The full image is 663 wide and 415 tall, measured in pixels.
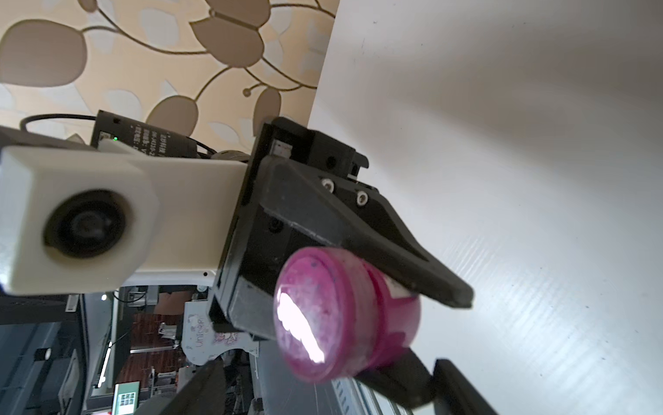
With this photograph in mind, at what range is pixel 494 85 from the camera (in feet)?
0.786

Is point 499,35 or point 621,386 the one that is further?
point 499,35

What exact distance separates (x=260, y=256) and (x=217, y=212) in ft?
0.095

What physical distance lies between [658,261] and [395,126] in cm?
24.0

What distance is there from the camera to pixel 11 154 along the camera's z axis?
0.078 meters

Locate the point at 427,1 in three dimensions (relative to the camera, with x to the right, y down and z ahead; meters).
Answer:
(0.099, -0.200, 0.313)

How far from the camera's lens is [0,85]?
49.0 centimetres

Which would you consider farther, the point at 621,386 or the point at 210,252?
the point at 621,386

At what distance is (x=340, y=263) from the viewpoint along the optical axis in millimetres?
82

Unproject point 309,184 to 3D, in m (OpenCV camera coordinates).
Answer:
(-0.008, -0.008, 0.108)

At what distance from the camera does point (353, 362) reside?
0.257ft

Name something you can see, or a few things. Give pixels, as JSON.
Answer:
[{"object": "wider magenta band", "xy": [399, 324]}]

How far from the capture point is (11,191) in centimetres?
7.8

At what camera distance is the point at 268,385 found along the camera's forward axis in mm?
687

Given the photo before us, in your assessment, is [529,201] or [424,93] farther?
[424,93]

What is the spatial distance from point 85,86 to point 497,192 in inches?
26.93

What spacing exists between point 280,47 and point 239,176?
0.549 meters

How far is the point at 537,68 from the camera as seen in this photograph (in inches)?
8.35
